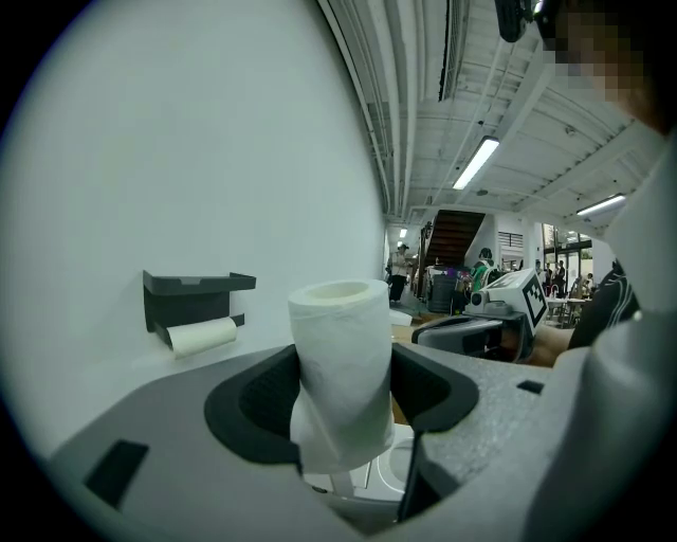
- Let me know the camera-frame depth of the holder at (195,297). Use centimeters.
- 23.1 centimeters
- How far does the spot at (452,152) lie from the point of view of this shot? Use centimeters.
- 176.3 centimeters
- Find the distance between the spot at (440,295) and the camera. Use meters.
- 3.358 meters
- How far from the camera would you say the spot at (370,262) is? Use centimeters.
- 239.1 centimeters
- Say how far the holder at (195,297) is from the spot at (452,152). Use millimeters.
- 3044 millimeters
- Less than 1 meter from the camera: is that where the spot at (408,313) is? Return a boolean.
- false
